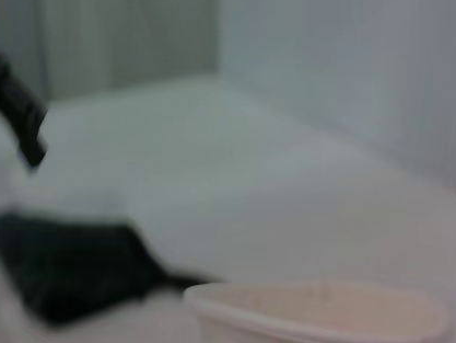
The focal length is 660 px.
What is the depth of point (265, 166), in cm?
60.7
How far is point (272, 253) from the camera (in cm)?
47.4
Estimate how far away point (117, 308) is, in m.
0.42
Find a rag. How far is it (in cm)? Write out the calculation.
Pixel: (71, 263)
Edge pixels: (88, 316), (100, 223)
Size in the image = √((100 − 88)² + (316 − 223)²) = 94 px
Physical size ≈ 5.9 cm
Depth = focal length × physical size / size in the image = 660 × 5.9 / 94 = 41.4 cm
